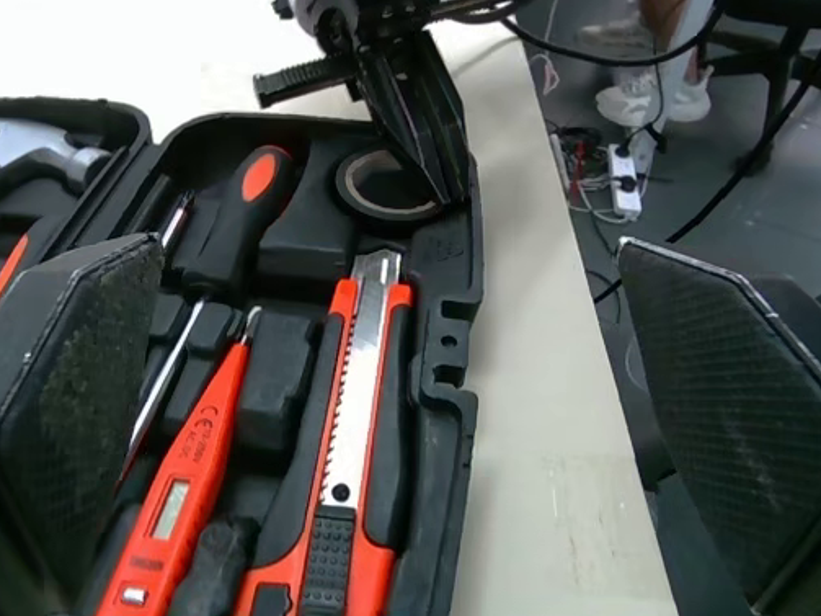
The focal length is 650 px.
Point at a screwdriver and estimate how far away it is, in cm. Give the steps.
Pixel: (181, 497)
Edges: (149, 491), (208, 517)
Size in pixels = sqrt((208 - 149)**2 + (517 - 491)**2) = 64 px
Real size ~ 1.9 cm
Depth = focal length * real size / size in pixels = 650 * 1.9 / 64 = 19.3 cm
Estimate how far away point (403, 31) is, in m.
0.265
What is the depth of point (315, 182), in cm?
27.1
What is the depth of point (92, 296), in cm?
7.2
